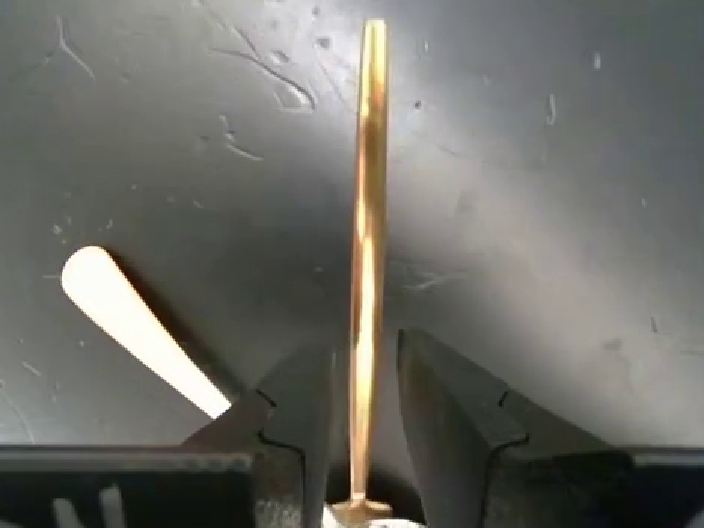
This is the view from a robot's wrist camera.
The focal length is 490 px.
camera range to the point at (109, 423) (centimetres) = 16
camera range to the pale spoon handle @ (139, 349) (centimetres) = 16
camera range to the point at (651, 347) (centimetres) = 17
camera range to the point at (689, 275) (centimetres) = 17
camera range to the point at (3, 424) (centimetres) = 16
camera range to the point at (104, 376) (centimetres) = 16
